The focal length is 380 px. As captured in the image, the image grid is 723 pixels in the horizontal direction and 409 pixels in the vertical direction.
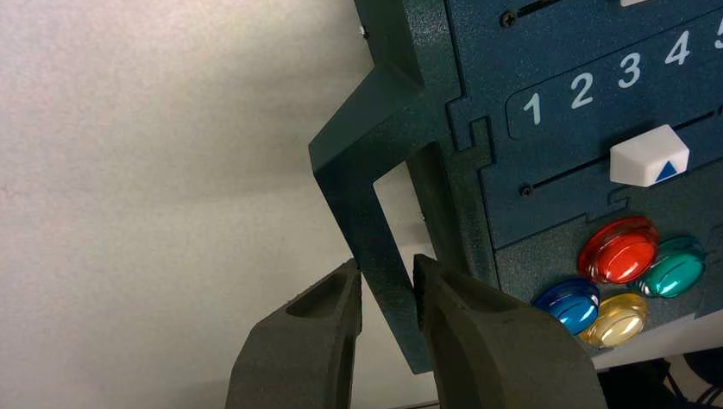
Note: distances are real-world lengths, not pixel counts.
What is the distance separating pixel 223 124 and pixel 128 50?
4.8 cm

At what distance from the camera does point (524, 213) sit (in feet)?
0.43

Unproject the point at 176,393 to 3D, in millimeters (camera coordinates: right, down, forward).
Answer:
(-141, 145, 282)

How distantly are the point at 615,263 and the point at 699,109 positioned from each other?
0.06 metres

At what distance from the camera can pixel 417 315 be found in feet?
0.48

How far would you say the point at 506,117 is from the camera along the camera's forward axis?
110mm

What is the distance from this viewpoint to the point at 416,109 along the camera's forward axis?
10.3 centimetres

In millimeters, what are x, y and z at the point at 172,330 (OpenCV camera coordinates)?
(-126, 85, 247)

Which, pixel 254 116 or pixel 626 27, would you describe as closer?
pixel 626 27

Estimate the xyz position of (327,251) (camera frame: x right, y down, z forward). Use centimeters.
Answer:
(-2.2, 3.0, 23.7)

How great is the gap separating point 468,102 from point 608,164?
2.40 inches

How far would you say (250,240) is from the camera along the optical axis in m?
0.22

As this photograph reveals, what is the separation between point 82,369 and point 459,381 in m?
0.27

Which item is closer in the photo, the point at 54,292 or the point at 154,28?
the point at 154,28

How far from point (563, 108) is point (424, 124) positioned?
44 mm

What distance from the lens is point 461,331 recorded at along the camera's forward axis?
3.45 inches

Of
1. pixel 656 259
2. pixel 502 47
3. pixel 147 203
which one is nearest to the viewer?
pixel 502 47

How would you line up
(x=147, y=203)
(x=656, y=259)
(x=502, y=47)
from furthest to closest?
(x=147, y=203) → (x=656, y=259) → (x=502, y=47)

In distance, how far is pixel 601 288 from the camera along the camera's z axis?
0.544 feet

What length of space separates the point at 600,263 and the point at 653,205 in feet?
0.10

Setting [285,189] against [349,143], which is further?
[285,189]

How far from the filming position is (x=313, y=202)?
0.709 ft

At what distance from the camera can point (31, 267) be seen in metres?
0.20
